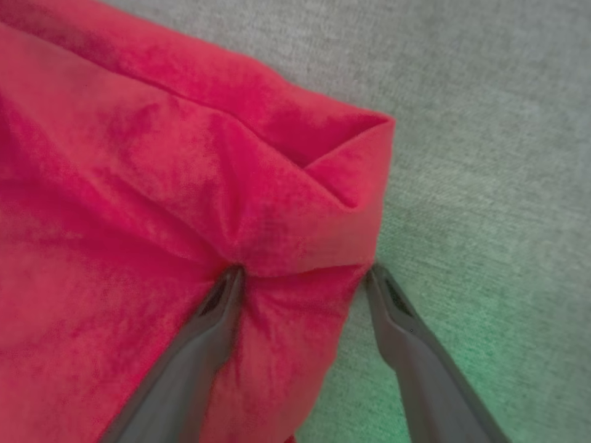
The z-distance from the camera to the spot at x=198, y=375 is 0.07 m.
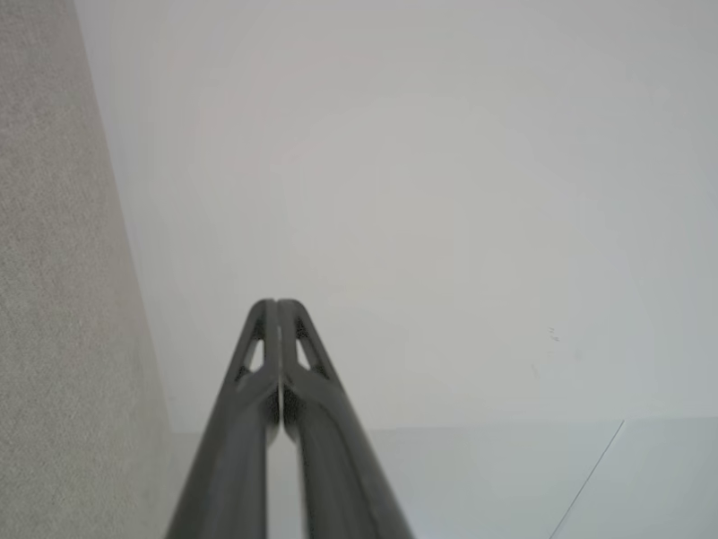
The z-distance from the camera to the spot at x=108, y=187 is 0.34 m.
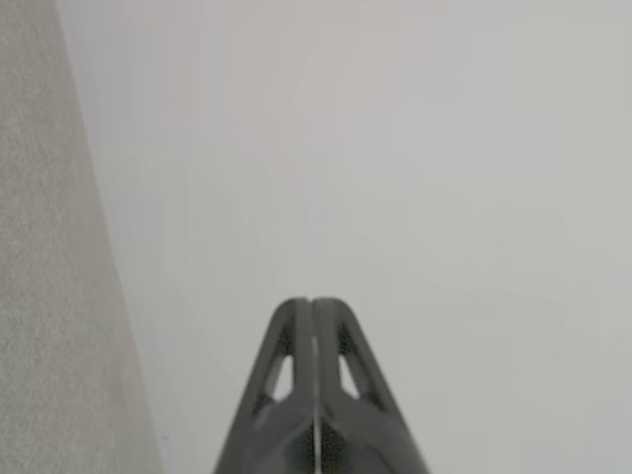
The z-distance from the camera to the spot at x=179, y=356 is 0.73 m.
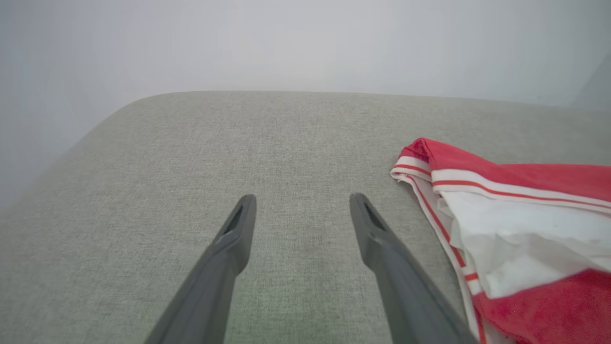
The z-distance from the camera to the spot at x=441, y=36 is 0.50 m.
